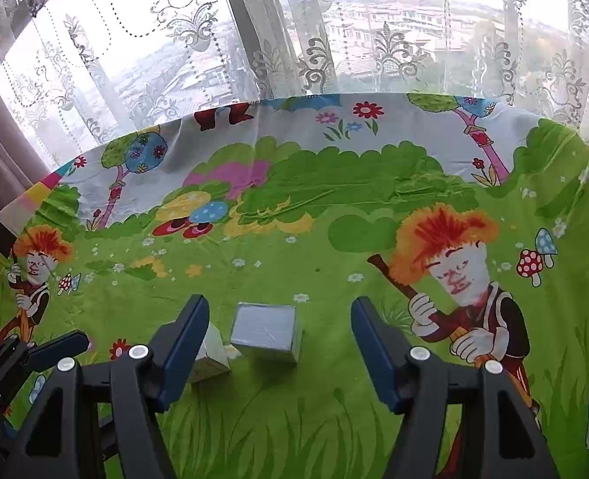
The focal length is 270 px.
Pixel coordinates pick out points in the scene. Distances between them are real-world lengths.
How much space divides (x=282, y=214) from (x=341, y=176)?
0.084 metres

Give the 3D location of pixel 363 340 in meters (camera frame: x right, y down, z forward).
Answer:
(0.027, 0.040, 0.099)

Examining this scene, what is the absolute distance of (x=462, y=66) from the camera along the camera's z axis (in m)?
0.305

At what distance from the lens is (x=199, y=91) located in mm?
448

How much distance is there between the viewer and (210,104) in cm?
46.9

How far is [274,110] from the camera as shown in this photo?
0.383m

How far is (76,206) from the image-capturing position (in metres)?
0.388

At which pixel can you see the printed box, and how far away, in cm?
[213, 356], 17.6 cm

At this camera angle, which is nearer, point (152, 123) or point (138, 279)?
point (138, 279)

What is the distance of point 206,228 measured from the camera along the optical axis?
0.317 metres

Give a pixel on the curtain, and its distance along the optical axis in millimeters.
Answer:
(320, 34), 319 millimeters

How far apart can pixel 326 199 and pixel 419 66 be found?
27.6 centimetres

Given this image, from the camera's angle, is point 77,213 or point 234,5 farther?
point 77,213

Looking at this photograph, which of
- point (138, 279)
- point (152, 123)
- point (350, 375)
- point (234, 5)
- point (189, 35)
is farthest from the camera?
point (152, 123)

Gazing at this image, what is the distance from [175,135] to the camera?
1.373 ft

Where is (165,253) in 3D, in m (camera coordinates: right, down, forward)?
(-0.157, 0.019, 0.303)

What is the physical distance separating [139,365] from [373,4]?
0.466 meters

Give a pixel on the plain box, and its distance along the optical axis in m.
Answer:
(267, 332), 0.174 m

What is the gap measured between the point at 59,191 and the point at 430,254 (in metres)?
0.620

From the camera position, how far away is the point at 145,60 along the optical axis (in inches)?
14.57
